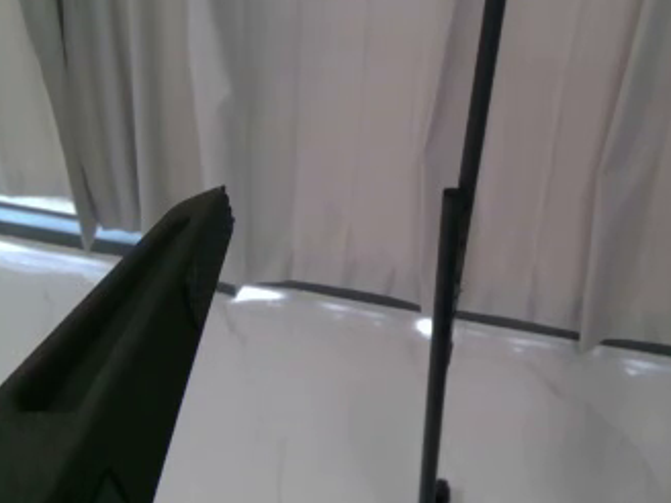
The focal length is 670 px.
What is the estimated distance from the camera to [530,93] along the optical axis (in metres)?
1.442

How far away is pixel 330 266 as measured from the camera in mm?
1812

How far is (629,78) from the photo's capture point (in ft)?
4.350

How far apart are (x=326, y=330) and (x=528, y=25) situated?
34.67 inches

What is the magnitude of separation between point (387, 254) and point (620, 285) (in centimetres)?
59.8

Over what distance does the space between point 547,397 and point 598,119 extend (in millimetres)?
654

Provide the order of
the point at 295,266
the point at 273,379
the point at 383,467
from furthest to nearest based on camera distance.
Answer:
the point at 295,266
the point at 273,379
the point at 383,467

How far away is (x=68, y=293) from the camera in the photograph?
180.8 cm

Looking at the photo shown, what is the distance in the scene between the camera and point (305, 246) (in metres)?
1.801

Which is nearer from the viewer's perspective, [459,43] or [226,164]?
[459,43]

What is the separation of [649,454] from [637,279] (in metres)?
0.435

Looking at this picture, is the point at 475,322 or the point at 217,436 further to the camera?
the point at 475,322

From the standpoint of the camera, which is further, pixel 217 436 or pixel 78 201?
pixel 78 201

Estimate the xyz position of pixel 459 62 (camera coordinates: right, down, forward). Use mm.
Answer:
(275, -416, 1425)

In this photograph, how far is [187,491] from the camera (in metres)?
1.311

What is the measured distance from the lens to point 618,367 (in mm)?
1598

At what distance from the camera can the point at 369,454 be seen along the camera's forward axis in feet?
4.540

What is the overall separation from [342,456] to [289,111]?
80.2 cm

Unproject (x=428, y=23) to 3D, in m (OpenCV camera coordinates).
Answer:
(0.202, -0.489, 1.392)

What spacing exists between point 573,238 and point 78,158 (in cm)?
124.0

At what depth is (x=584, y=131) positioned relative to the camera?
1444 mm

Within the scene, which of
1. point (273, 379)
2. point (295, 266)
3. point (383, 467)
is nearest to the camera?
point (383, 467)

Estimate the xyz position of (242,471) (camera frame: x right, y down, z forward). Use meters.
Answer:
(-0.174, 0.428, 1.349)
